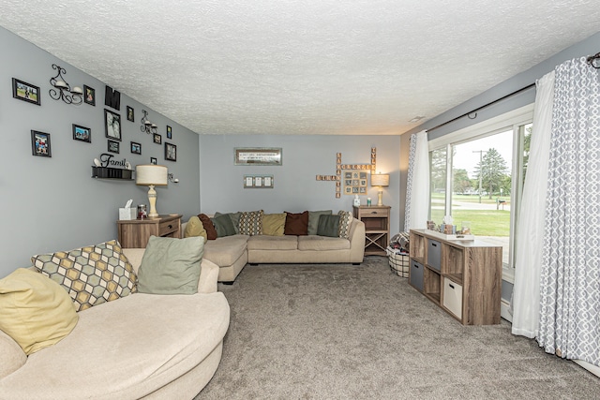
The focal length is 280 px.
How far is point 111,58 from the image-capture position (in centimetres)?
238

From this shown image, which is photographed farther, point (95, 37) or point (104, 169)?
point (104, 169)

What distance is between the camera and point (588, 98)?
6.59 ft

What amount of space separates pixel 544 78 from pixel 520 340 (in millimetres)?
2253

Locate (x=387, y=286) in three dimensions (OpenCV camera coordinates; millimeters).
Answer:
(1201, 1181, 3809)

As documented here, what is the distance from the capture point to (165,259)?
2.37 m

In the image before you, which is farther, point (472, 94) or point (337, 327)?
point (472, 94)

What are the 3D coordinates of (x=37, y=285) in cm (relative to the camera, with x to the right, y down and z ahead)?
(-153, 50, 162)

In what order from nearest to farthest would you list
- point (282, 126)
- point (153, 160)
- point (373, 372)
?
point (373, 372) → point (153, 160) → point (282, 126)

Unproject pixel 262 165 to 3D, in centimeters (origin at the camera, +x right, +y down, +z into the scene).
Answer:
(-76, -72, 574)

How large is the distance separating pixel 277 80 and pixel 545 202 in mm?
2655

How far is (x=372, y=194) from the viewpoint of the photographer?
5.85 m

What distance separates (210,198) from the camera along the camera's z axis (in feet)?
19.0

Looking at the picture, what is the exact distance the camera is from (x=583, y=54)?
2.11 meters

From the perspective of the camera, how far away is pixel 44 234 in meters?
2.29

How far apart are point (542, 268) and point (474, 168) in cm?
170

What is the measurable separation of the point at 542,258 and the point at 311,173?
4028mm

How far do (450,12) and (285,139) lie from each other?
4162 millimetres

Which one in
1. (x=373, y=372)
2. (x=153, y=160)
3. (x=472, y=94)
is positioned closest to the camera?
(x=373, y=372)

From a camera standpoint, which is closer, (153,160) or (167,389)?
(167,389)

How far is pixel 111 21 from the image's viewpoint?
1.83 metres

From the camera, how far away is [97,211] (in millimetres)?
2865

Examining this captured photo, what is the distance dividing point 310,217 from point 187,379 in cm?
388
